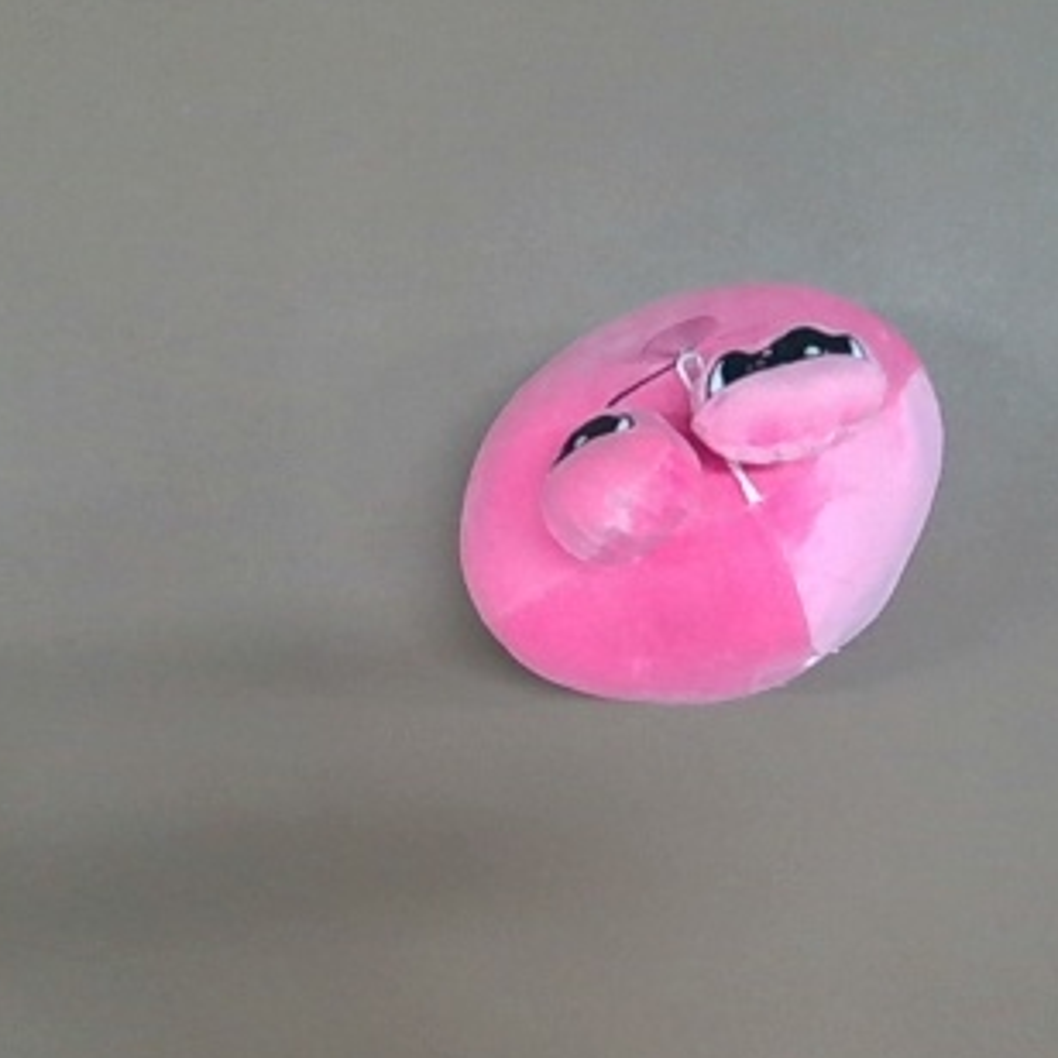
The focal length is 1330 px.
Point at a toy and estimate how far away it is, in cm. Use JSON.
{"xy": [699, 496], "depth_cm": 41.4}
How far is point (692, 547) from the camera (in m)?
0.437
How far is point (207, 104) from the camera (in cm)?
56.2
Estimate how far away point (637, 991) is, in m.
0.615
